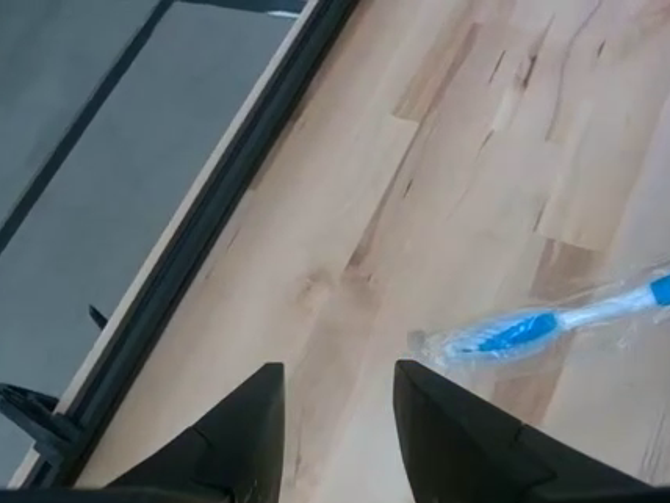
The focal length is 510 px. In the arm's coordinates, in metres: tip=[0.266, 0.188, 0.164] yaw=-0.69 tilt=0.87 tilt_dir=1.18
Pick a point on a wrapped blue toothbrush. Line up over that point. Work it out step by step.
Wrapped blue toothbrush: pixel (608, 306)
Where the gripper would land: (434, 472)
Error right in the picture ≈ 0.067 m
Error up in the picture ≈ 0.029 m
Picture right, in the arm's axes = (cos(yaw), sin(yaw)) = (cos(-0.69), sin(-0.69)) = (0.771, -0.637)
Picture up, in the arm's axes = (-sin(yaw), cos(yaw)) = (0.637, 0.771)
Move = error right * picture right + error up * picture up = 0.067 * (0.771, -0.637) + 0.029 * (0.637, 0.771) = (0.070, -0.020) m
Target = tip + move = (0.266, 0.188) + (0.070, -0.020) = (0.336, 0.168) m
Length of the move = sqrt(0.070^2 + (-0.020)^2) = 0.073 m
Already lined up (within 0.02 m)? 0.073 >= 0.02, so no
